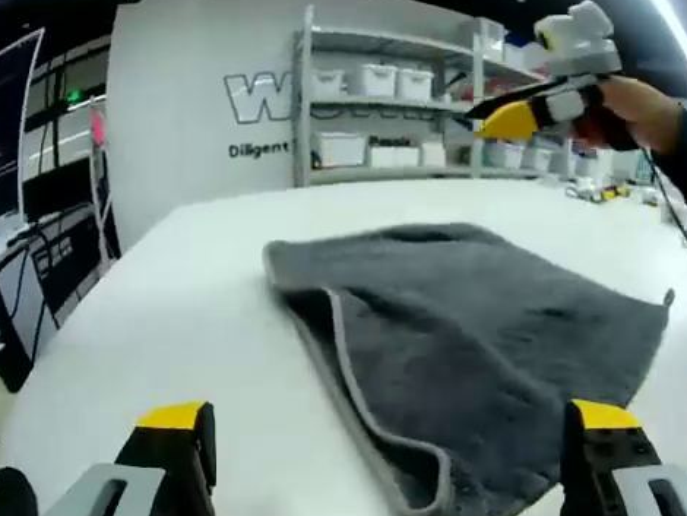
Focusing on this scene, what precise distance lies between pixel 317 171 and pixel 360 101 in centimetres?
61.5

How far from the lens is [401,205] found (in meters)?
0.743

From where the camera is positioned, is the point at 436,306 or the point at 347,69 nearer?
the point at 436,306

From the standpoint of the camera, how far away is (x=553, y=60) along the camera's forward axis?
20.0 centimetres

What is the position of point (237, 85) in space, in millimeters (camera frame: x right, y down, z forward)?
(-960, -1483, 2284)

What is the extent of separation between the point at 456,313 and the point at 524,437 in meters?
0.130

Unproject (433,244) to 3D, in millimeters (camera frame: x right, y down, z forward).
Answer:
(124, -19, 418)

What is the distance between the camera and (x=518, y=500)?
9.4 cm

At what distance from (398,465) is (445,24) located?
374.9 centimetres

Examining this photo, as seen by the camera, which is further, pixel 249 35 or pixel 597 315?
pixel 249 35

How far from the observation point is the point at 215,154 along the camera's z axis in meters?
2.419

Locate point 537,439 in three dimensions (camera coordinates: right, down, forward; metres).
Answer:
(0.100, 0.097, 0.121)

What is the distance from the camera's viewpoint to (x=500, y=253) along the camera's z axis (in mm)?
382

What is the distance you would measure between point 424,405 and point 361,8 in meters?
3.307

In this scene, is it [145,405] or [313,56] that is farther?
[313,56]

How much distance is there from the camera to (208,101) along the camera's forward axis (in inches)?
88.24

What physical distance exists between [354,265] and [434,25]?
344.7 cm

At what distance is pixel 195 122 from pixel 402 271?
2632 mm

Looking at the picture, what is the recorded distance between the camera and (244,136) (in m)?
2.461

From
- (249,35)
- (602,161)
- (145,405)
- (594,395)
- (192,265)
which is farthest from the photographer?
(602,161)

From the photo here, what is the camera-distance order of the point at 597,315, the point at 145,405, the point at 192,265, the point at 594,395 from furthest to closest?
the point at 192,265, the point at 597,315, the point at 145,405, the point at 594,395

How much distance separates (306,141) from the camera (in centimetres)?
207.8

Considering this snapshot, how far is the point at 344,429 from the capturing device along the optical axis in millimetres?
159
